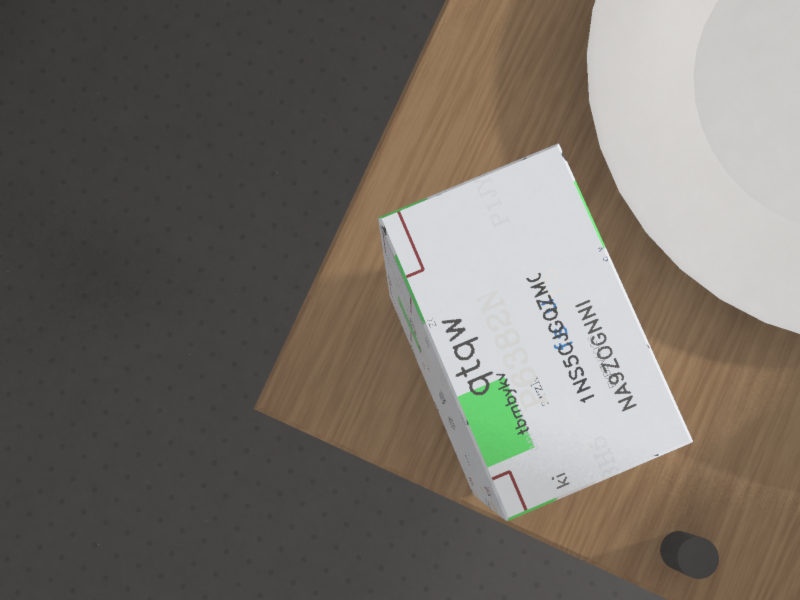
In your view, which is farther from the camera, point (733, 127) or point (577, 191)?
point (733, 127)

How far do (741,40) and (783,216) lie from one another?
0.263 feet

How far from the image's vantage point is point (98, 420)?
1249 millimetres

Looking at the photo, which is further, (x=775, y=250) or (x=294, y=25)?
(x=294, y=25)

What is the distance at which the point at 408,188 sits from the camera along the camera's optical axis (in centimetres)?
48.4

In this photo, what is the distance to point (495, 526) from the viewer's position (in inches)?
48.39

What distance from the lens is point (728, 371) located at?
47.2 cm

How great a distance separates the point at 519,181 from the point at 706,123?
20.1 centimetres

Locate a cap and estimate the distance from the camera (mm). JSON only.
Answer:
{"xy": [689, 554], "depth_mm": 432}

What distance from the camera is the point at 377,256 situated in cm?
48.0

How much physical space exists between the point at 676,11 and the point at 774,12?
4.5cm

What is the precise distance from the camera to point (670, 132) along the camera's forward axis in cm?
47.6

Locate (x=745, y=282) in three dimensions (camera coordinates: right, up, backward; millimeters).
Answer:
(143, 7, -458)

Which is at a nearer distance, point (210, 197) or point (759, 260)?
point (759, 260)

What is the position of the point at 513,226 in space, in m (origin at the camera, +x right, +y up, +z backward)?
(0.032, 0.021, -0.311)

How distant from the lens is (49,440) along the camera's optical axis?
1.25m

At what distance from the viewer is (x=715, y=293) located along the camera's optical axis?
0.45 metres

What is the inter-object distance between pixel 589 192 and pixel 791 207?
0.284ft
